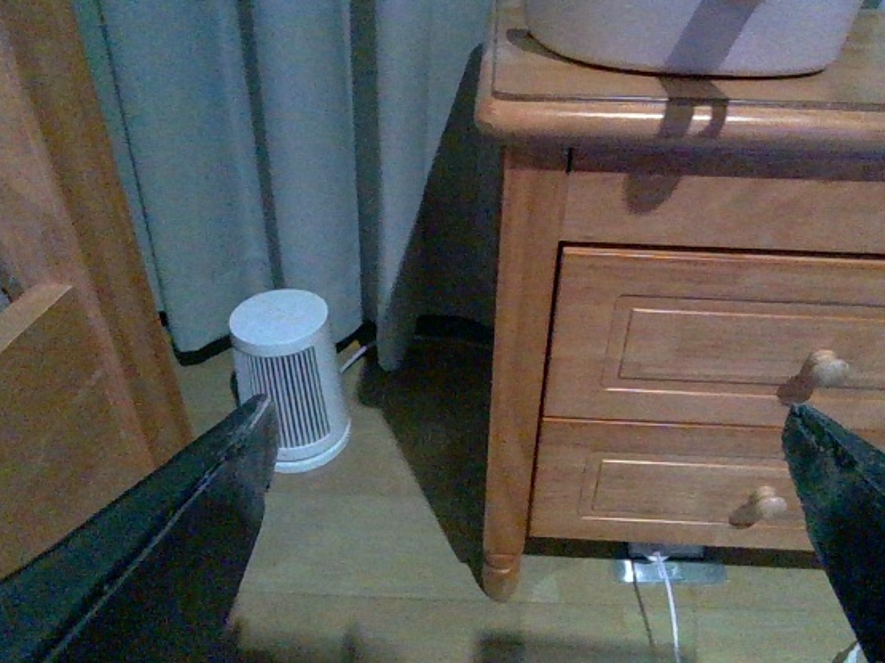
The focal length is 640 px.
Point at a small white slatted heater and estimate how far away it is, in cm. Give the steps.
Position in the image: (289, 375)
Edge pixels: (270, 290), (307, 470)
Size in the image = √((307 − 270)² + (470 − 290)²) = 184 px
True size ≈ 22.4 cm
Depth = focal length × true size ÷ size in the image = 640 × 22.4 ÷ 184 = 77.9 cm
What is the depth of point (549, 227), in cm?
39.0
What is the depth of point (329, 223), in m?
0.788
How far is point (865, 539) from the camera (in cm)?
8.2
